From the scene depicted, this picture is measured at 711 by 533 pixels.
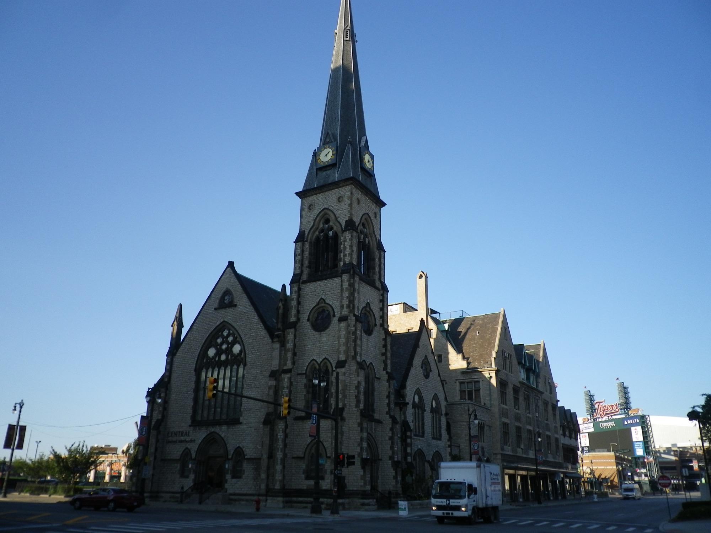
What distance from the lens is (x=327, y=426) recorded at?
4016cm

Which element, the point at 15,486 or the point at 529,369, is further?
the point at 529,369

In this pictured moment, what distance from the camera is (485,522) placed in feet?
98.4

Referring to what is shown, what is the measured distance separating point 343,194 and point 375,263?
6.21 m

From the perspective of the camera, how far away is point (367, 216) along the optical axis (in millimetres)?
49031

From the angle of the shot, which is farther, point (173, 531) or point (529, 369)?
point (529, 369)

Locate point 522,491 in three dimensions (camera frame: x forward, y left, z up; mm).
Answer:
(65688, -18437, -24838)

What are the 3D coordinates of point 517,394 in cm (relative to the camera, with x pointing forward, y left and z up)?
(6875, -1876, -1482)

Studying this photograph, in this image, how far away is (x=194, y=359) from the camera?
4809 centimetres

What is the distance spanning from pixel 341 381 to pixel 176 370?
53.1 ft

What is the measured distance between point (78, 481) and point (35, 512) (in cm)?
3977

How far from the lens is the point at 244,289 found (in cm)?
4738

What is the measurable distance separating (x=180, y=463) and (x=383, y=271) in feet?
70.9

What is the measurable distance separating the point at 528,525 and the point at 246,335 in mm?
25243

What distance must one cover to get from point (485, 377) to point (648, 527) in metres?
33.7

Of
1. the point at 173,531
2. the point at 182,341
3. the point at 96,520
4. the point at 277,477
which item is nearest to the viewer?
the point at 173,531

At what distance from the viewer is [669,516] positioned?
3459 centimetres

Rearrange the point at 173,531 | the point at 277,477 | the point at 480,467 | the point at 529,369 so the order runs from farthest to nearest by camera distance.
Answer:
the point at 529,369, the point at 277,477, the point at 480,467, the point at 173,531

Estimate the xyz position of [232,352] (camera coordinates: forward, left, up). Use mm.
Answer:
(46406, 9585, -6700)

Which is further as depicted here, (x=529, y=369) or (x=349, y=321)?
(x=529, y=369)

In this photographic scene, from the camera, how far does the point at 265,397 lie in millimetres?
42875

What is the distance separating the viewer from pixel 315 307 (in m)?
44.7

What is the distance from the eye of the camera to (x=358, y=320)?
1679 inches
